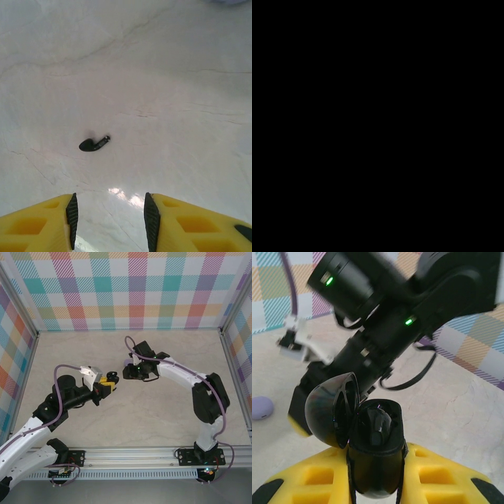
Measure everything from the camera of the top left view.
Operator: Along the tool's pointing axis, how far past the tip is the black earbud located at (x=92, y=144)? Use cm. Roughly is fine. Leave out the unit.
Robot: 11
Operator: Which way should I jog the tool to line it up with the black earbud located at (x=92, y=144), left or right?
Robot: left
